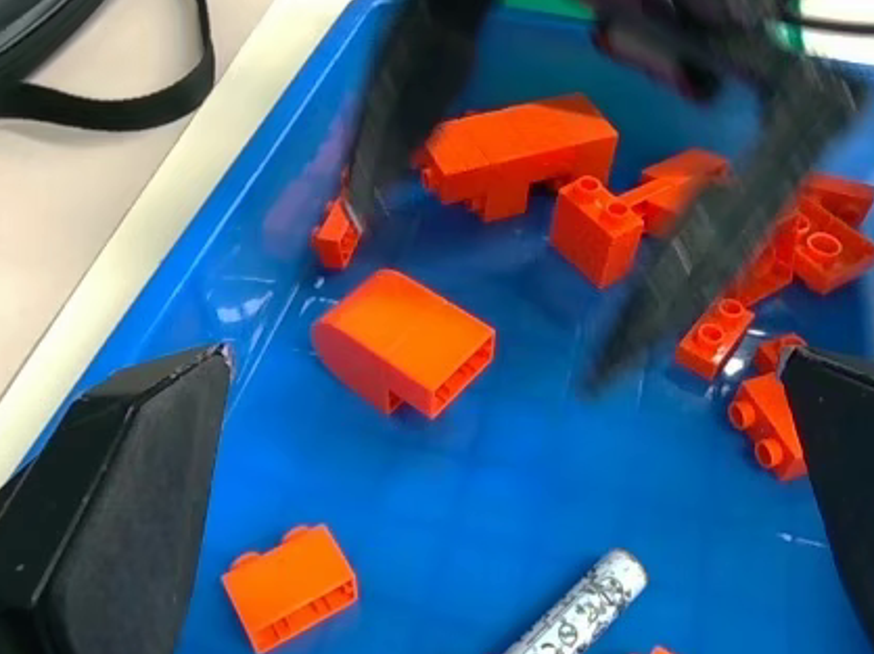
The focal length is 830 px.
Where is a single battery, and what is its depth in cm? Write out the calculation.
Location: (573, 615)
Endpoints: (559, 601), (596, 638)
Span in pixels = √((596 − 559)² + (638 − 601)²) = 52 px
Physical span ≈ 1.2 cm
Distance = focal length × physical span / span in pixels = 830 × 1.2 / 52 = 19.2 cm
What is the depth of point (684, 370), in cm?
26.7
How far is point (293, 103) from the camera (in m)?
0.275
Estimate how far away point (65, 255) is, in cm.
30.3
